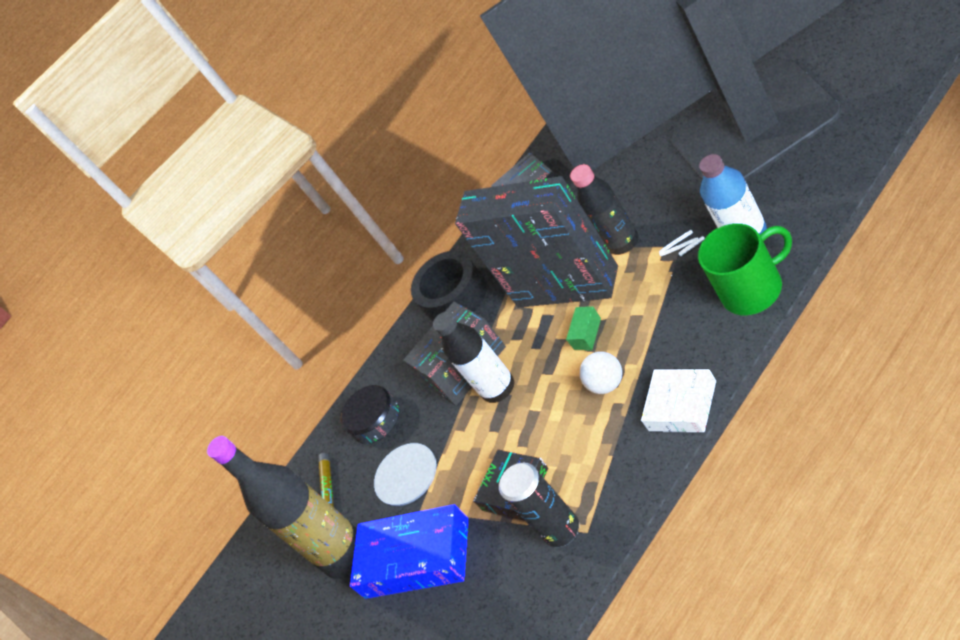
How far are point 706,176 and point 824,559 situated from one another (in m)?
0.982

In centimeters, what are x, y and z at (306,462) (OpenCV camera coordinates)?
(-26.1, 21.4, 197.0)

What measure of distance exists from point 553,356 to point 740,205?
0.337m

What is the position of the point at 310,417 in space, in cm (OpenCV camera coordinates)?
(-42.0, 24.2, 325.2)

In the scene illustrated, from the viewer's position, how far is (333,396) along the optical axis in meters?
3.258

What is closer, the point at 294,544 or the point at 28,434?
the point at 294,544

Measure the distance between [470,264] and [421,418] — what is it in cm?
24.9

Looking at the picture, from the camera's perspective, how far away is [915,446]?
2.456 m

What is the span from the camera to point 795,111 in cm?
191.1

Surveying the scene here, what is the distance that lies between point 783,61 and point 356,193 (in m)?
1.890

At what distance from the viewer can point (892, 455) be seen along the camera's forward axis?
8.095 feet

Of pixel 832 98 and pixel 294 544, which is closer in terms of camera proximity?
pixel 294 544

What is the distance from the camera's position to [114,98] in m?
3.199

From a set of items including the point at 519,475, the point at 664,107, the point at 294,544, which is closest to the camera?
the point at 519,475

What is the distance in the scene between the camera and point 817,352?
2.677 meters

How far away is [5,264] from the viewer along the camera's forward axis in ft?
14.247

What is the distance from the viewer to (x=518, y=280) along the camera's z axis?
1892 millimetres
